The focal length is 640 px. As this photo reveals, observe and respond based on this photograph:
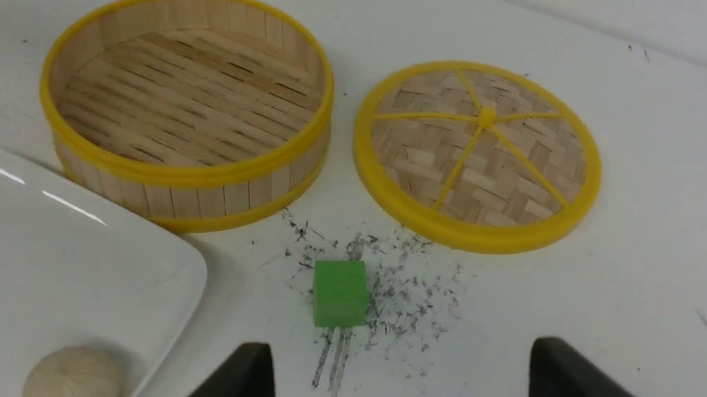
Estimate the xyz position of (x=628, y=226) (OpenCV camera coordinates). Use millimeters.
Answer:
(234, 24, 541)

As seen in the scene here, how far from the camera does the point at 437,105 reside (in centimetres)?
56.9

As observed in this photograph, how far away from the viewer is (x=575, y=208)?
52.3 cm

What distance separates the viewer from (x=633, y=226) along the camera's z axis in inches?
21.32

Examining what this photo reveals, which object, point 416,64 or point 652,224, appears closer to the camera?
point 652,224

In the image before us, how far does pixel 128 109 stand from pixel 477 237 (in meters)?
0.297

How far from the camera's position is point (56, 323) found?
425 mm

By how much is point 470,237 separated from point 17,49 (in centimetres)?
44.4

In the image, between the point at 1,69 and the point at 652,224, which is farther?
the point at 1,69

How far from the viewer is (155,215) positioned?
47.6 cm

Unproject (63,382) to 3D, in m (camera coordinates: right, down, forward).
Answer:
(-0.162, 0.103, 0.363)

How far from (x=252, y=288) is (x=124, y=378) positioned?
104mm

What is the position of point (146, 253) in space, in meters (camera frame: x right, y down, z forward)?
(-0.147, 0.040, 0.462)

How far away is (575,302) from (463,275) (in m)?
0.088

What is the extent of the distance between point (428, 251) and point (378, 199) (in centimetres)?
6.0

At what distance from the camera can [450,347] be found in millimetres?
449

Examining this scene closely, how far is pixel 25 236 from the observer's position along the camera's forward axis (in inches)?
18.33

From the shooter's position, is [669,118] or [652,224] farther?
[669,118]

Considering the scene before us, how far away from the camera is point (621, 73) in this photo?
680 mm

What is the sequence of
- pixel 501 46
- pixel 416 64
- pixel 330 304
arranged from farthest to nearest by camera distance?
pixel 501 46 → pixel 416 64 → pixel 330 304

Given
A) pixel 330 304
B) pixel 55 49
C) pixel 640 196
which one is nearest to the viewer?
pixel 330 304

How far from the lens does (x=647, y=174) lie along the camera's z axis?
58.5cm

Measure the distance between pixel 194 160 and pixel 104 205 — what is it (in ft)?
0.236
